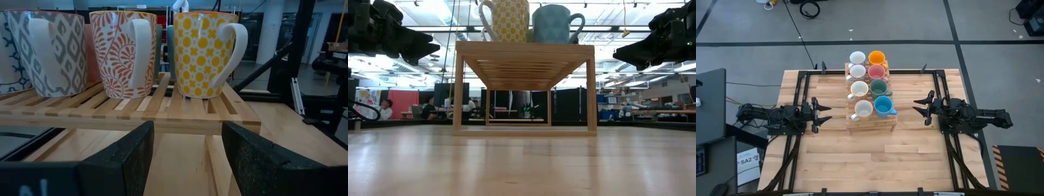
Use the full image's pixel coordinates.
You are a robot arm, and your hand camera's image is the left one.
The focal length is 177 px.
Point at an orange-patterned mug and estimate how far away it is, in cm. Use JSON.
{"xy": [122, 51], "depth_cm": 20.6}
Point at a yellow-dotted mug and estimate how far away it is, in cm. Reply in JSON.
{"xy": [204, 51], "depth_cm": 20.8}
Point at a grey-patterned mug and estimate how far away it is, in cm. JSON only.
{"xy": [51, 49], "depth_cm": 20.2}
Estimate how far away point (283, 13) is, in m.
4.26
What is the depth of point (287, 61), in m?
0.68
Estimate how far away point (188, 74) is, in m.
0.23
